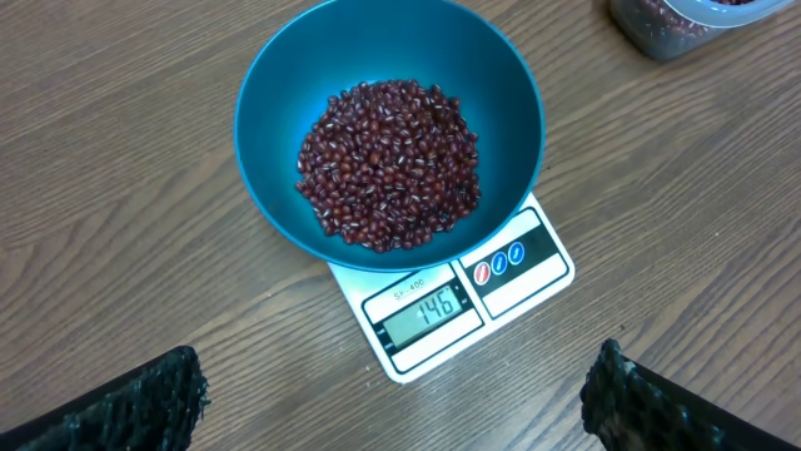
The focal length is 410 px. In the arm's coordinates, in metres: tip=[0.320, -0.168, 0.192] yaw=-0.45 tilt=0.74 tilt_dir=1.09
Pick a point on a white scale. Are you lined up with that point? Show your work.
White scale: at (427, 311)
Where the gripper would land if lowered vertically: (391, 353)
Offset right in the picture ≈ 0.024 m
Offset up in the picture ≈ 0.027 m
Picture right, in the arm's axes = (cos(yaw), sin(yaw)) = (cos(-0.45), sin(-0.45)) = (0.900, -0.435)
Picture up, in the arm's axes = (-sin(yaw), cos(yaw)) = (0.435, 0.900)
Move = offset right × picture right + offset up × picture up = 0.024 × (0.900, -0.435) + 0.027 × (0.435, 0.900) = (0.033, 0.014) m
New position = tip + move = (0.320, -0.168) + (0.033, 0.014) = (0.353, -0.154) m
Length of the move = √(0.033² + 0.014²) = 0.036 m
Lined up (within 0.02 m)? 0.036 ≥ 0.02, so no
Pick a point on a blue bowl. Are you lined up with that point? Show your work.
Blue bowl: at (354, 41)
Where the gripper would land if lowered vertically: (391, 353)
Offset right in the picture ≈ -0.027 m
Offset up in the picture ≈ 0.196 m
Picture right, in the arm's axes = (cos(yaw), sin(yaw)) = (cos(-0.45), sin(-0.45)) = (0.900, -0.435)
Picture up, in the arm's axes = (-sin(yaw), cos(yaw)) = (0.435, 0.900)
Move = offset right × picture right + offset up × picture up = -0.027 × (0.900, -0.435) + 0.196 × (0.435, 0.900) = (0.061, 0.188) m
New position = tip + move = (0.320, -0.168) + (0.061, 0.188) = (0.381, 0.020) m
Length of the move = √(0.061² + 0.188²) = 0.198 m
Lined up (within 0.02 m)? 0.198 ≥ 0.02, so no
